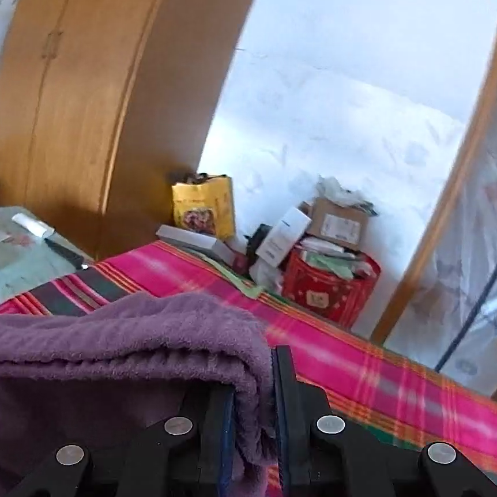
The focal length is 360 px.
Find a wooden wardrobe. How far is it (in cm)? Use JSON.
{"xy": [117, 55], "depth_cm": 83.5}
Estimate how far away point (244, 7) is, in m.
1.14
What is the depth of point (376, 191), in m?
1.24
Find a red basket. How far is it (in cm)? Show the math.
Position in the image: (322, 292)
Opposite edges: (289, 259), (368, 297)
Span in pixels = sqrt((368 - 289)^2 + (297 - 259)^2) = 88 px
True span: about 30.3 cm
Depth = focal length * true span / span in pixels = 360 * 30.3 / 88 = 124.0 cm
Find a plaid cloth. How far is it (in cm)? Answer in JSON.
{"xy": [411, 406], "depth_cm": 42.1}
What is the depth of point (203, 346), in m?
0.10
